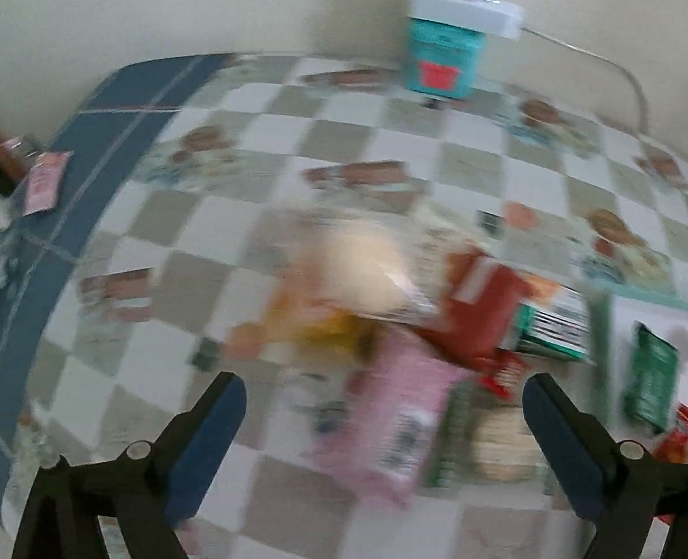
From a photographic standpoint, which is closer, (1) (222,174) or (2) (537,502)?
(2) (537,502)

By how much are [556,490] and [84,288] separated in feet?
1.358

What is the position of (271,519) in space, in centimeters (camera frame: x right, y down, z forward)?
(-4.9, 14.9, 18.2)

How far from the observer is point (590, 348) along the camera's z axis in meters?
0.215

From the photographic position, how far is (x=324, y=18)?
1.192 ft

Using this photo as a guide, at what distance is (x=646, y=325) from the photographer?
214 mm

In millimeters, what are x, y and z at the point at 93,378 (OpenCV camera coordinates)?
(-206, 79, 227)

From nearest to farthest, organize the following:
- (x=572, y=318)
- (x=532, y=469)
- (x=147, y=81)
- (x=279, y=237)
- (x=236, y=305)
(x=532, y=469), (x=572, y=318), (x=236, y=305), (x=279, y=237), (x=147, y=81)

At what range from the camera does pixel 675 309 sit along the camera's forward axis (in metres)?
0.203

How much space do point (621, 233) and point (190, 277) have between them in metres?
0.387

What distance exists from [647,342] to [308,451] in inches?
9.99

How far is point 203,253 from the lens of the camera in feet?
0.895

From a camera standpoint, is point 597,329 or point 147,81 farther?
point 147,81

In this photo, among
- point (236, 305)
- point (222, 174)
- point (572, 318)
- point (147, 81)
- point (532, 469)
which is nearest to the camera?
point (532, 469)

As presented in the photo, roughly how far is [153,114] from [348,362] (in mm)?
398

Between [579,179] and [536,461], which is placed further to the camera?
[579,179]

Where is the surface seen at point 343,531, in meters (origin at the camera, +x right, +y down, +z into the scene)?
(-0.005, 0.154, 0.177)

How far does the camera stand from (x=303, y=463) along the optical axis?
0.654ft

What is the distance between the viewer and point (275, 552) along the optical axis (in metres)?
0.171

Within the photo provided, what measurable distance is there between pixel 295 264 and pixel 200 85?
0.370 m

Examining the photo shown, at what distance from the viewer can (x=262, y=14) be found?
372 mm

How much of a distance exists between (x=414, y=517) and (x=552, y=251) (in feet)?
0.746

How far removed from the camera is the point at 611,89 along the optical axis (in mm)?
306
